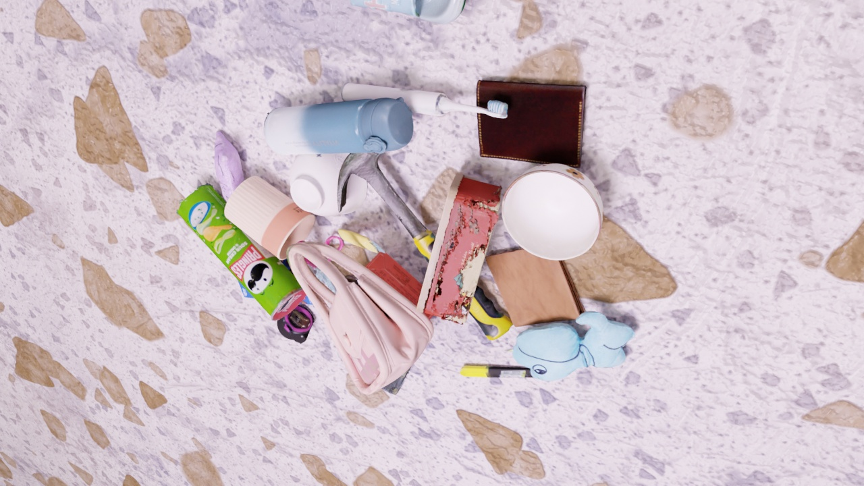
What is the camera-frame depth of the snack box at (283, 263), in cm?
102.6
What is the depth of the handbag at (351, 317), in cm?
85.2
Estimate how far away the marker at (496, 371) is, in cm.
92.2
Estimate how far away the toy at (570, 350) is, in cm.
81.6
